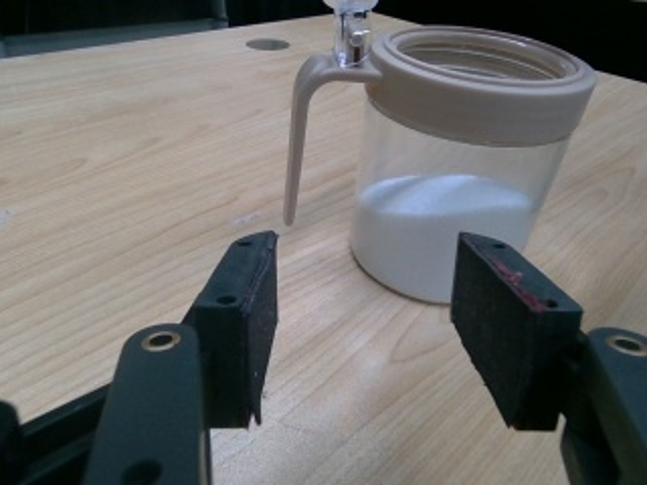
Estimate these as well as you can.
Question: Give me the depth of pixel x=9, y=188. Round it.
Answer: 23 cm

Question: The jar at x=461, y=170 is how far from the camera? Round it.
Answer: 15 cm

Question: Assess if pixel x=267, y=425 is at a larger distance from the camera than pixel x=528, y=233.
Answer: no

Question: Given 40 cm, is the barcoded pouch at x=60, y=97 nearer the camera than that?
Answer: I don't see the barcoded pouch anywhere in the frame.

